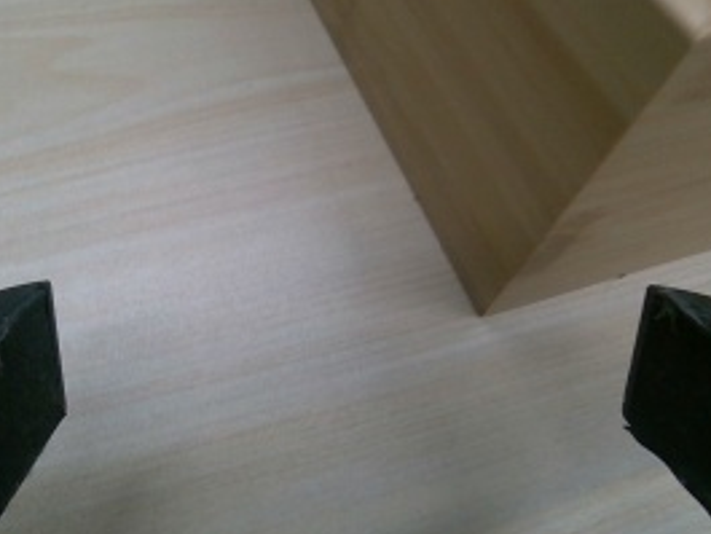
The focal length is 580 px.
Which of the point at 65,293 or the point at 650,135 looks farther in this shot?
the point at 65,293

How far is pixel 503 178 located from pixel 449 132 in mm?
19

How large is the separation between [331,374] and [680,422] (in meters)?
0.061

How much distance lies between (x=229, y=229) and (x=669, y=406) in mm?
92

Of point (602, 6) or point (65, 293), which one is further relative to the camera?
point (65, 293)

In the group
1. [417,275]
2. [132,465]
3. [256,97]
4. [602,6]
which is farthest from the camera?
[256,97]

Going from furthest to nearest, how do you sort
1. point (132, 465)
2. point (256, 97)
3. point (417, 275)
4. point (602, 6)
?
point (256, 97) → point (417, 275) → point (132, 465) → point (602, 6)

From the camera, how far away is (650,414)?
0.287 ft

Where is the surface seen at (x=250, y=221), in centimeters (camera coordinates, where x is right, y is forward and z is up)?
(-2.5, 13.6, 1.1)

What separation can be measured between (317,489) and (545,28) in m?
0.087

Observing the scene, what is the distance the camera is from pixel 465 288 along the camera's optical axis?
0.135 metres

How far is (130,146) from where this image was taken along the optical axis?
14.3cm

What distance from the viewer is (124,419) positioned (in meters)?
0.109

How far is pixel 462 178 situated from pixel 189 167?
6.6 cm

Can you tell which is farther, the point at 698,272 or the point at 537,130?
the point at 698,272

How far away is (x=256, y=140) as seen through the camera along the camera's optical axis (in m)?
0.149

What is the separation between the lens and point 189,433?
0.360ft

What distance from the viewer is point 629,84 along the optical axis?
3.18 inches

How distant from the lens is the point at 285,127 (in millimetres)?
153

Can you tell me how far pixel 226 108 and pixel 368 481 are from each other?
101 millimetres

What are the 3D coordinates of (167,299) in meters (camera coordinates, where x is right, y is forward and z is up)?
(-0.041, 0.123, -0.007)

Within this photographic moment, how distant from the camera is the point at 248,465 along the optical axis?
0.108 metres

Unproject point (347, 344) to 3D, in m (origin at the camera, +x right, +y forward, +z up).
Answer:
(-0.002, 0.124, -0.016)
